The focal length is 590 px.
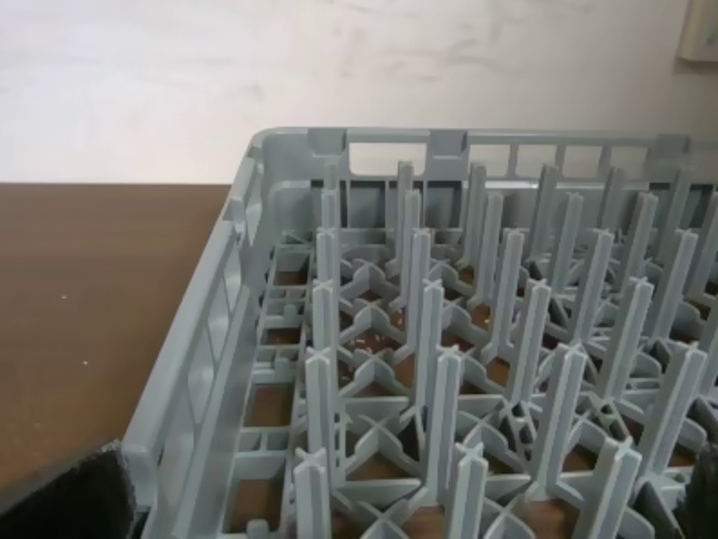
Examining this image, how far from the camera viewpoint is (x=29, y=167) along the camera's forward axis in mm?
614

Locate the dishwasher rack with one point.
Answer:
(433, 366)

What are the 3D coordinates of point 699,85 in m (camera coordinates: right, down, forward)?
(0.367, -0.198, 0.595)

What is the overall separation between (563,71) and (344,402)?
43.7 cm

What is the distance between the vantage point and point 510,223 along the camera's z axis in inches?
19.40

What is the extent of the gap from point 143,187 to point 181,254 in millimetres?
153

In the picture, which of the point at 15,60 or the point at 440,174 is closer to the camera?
the point at 440,174

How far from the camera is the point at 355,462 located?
28.9cm

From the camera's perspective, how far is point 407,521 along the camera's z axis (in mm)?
270

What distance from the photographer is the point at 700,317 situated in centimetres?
38.9

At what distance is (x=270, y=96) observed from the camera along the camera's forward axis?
0.581 m

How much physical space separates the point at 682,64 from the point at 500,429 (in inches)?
19.01

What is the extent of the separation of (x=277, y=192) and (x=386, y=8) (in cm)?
22.5

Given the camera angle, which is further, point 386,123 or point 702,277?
point 386,123

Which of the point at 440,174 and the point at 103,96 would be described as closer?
the point at 440,174

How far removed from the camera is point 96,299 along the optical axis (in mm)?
444

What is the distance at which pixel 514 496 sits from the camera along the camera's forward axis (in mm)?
280

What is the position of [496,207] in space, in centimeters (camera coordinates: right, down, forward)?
(10.9, -4.9, 45.3)
